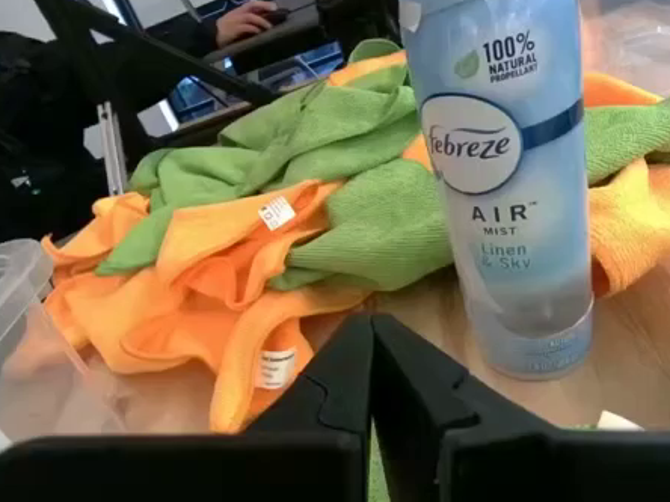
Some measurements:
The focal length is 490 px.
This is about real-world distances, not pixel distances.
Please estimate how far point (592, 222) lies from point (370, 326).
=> Approximately 18.3 cm.
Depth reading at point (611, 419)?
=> The camera is 20.6 cm from point (611, 419).
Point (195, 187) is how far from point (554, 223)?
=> It's about 39.4 cm.
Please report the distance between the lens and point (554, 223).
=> 18.7 cm, roughly.
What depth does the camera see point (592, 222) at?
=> Point (592, 222) sits about 23.4 cm away.
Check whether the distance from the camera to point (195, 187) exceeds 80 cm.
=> Nope.
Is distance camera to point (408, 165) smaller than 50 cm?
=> Yep.
